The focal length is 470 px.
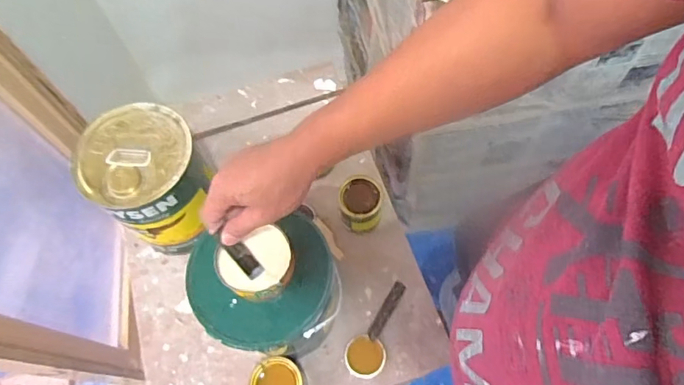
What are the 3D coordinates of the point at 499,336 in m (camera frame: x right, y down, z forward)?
(0.096, 0.088, 0.290)

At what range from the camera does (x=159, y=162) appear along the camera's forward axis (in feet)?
2.083

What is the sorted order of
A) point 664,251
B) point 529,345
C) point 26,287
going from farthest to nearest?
point 26,287 → point 529,345 → point 664,251

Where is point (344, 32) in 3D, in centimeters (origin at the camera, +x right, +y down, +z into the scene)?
(0.7, -46.1, 136.5)

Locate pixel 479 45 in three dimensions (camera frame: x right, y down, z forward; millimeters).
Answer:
(108, -115, 371)

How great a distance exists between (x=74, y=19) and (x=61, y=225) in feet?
1.708

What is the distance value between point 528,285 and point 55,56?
50.82 inches

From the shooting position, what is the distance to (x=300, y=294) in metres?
0.548

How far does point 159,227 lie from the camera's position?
678mm

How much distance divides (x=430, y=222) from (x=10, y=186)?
100.6 cm

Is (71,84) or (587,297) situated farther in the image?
(71,84)

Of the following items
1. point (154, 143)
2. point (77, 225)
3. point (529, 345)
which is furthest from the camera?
point (77, 225)

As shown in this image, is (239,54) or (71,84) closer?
(71,84)

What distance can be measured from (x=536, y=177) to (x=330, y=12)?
739 millimetres

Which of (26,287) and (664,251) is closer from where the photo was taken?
(664,251)

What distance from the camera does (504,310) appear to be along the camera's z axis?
0.290 metres

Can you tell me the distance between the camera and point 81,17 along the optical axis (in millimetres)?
1166

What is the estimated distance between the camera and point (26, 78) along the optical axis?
2.916ft

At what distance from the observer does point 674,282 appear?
0.204m

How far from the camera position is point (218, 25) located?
132.5cm

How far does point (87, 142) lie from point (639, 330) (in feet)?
2.179

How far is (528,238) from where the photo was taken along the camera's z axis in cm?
30.3

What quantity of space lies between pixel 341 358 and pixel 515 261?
0.462m
